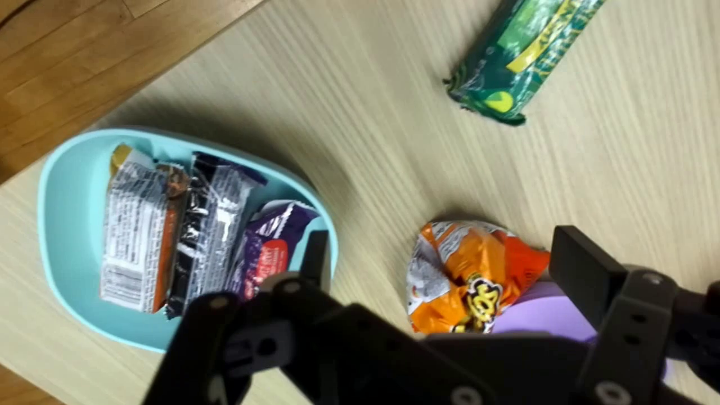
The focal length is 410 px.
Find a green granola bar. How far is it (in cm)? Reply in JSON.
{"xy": [506, 68], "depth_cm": 21.3}
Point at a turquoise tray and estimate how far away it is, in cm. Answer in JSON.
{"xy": [76, 169], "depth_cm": 26.8}
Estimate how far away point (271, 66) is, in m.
0.237
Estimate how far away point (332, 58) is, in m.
0.234
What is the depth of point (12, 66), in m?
0.957
